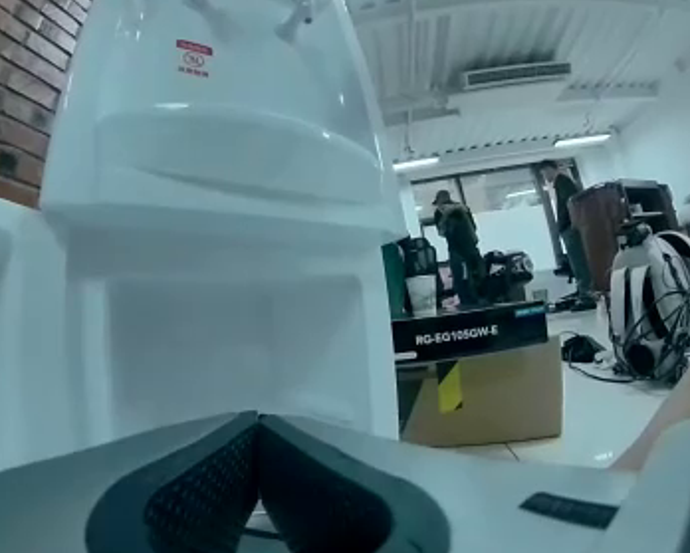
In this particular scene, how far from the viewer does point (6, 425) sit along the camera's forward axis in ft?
0.251

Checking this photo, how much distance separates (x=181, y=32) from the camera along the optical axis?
0.190 meters

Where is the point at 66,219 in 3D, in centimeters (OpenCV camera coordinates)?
(-14.7, -3.0, 11.4)

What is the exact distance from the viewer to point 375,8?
86.73 inches

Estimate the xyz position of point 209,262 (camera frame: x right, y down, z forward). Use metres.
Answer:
(-0.096, -0.009, 0.198)

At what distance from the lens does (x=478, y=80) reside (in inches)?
121.29

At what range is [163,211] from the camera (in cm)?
14.2

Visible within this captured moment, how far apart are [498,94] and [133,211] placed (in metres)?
4.355

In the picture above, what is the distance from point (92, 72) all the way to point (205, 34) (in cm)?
14.0

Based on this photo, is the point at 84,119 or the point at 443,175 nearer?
the point at 84,119

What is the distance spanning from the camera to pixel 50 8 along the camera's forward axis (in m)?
0.303

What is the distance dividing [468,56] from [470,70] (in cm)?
16.9

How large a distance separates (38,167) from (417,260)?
3.887m

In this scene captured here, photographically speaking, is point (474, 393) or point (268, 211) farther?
point (474, 393)

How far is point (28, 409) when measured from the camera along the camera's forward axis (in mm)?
87

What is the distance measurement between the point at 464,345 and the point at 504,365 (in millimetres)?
153

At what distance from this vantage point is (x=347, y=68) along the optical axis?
0.303m

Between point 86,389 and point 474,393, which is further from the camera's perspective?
point 474,393

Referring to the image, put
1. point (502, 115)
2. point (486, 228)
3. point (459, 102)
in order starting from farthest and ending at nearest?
point (486, 228), point (502, 115), point (459, 102)

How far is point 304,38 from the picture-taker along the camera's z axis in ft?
0.966

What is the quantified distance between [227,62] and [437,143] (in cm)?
506.7

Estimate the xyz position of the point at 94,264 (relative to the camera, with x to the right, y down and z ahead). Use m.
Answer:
(-0.145, -0.005, 0.135)

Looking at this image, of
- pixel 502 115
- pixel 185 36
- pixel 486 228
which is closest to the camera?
pixel 185 36
